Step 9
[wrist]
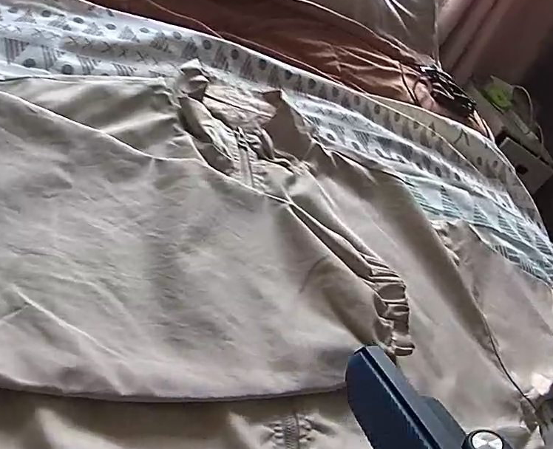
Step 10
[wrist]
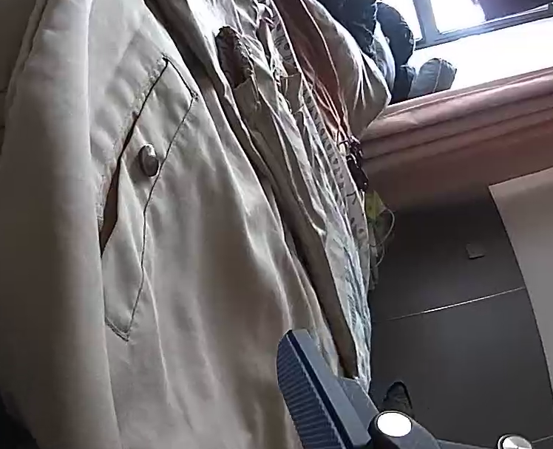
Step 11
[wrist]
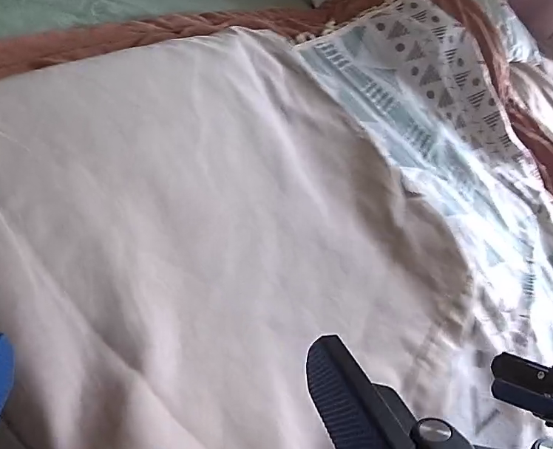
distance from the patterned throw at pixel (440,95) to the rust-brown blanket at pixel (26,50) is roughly 0.598 m
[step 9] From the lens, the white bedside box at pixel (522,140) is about 1.449 m away.
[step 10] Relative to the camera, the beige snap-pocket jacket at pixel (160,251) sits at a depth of 0.183 m.
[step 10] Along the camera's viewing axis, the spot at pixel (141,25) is 0.222 m out.
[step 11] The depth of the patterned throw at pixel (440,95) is 0.675 m.
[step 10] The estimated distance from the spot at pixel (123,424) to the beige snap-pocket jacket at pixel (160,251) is 0.076 m.
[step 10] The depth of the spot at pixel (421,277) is 2.107 m.
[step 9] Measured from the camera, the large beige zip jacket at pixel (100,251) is 0.304 m away.
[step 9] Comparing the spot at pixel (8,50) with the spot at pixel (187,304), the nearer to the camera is the spot at pixel (187,304).
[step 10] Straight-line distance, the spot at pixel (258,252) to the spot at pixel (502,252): 2.103 m.
